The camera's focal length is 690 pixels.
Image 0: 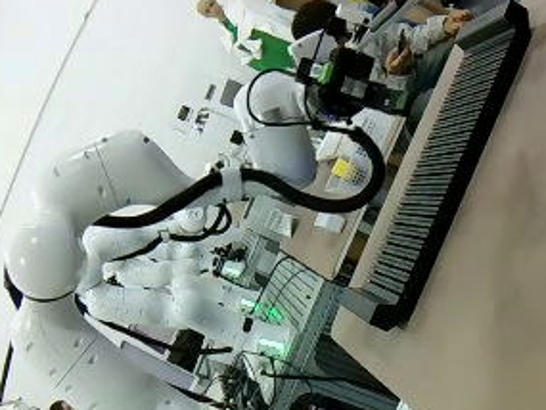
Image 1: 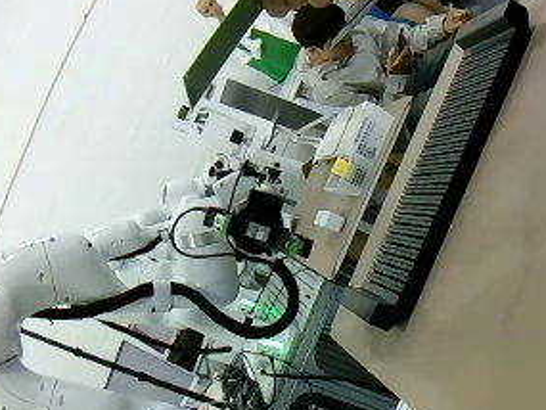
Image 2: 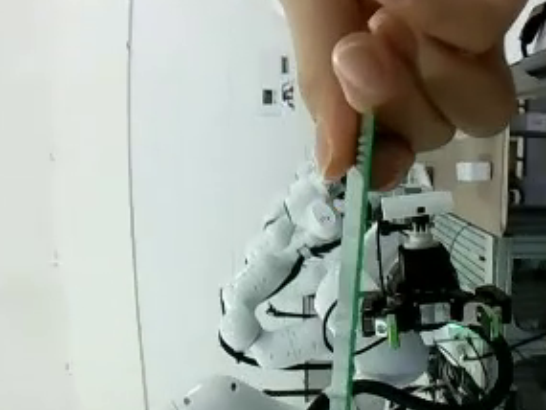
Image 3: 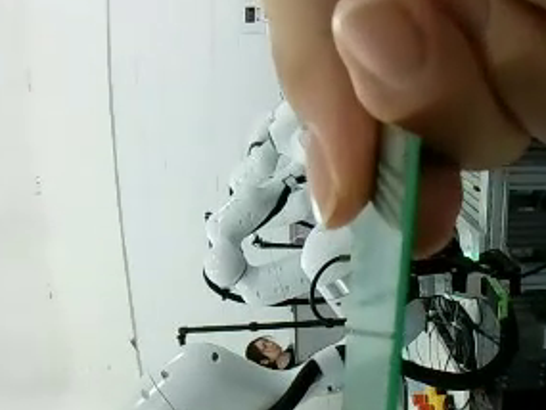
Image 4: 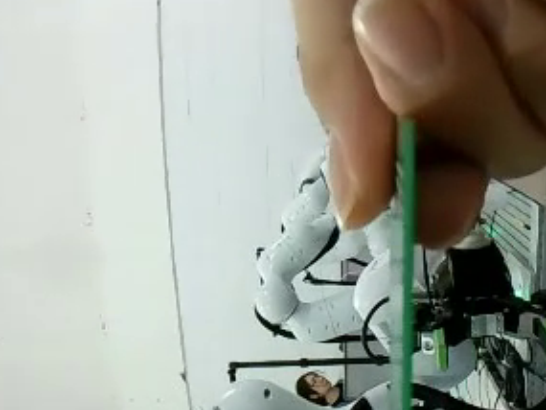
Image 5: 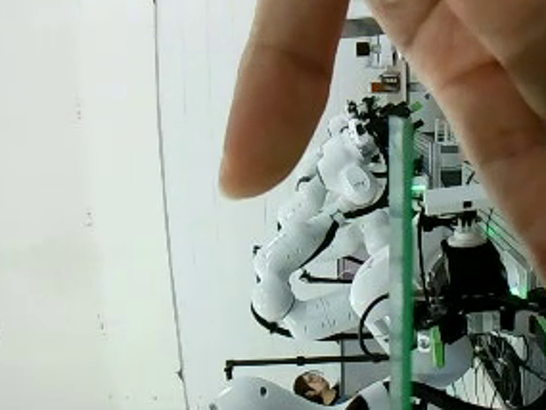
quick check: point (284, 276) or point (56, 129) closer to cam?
point (284, 276)
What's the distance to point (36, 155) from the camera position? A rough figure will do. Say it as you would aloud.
five thousand twelve millimetres
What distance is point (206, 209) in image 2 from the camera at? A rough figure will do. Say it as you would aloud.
five thousand seven millimetres
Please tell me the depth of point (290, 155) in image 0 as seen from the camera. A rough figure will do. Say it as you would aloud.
one thousand seven millimetres
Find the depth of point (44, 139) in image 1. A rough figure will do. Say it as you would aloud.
five thousand fifty-one millimetres
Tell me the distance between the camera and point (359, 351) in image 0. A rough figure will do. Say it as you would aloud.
one thousand seven millimetres
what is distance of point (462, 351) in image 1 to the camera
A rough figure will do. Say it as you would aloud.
six hundred eighty-seven millimetres
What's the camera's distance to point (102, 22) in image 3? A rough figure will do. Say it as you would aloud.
four thousand seven hundred fourteen millimetres
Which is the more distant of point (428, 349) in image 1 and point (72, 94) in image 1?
point (72, 94) in image 1
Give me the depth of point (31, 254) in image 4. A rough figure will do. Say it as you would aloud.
five thousand one hundred forty millimetres
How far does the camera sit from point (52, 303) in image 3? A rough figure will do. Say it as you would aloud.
five thousand one hundred forty-nine millimetres
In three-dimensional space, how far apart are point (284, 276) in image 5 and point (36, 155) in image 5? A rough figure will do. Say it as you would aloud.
three thousand seven hundred eight millimetres
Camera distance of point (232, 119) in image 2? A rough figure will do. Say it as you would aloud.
four thousand nine hundred thirty-one millimetres
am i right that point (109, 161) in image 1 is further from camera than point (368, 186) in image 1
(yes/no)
yes
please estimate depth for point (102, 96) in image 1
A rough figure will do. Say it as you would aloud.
five thousand ninety-four millimetres
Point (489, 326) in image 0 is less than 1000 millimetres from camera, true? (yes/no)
yes
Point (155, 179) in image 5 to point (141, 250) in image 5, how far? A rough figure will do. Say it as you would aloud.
five hundred forty-five millimetres
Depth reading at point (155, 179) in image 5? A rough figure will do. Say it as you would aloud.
five thousand fifteen millimetres
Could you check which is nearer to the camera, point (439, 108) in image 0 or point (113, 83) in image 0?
point (439, 108) in image 0
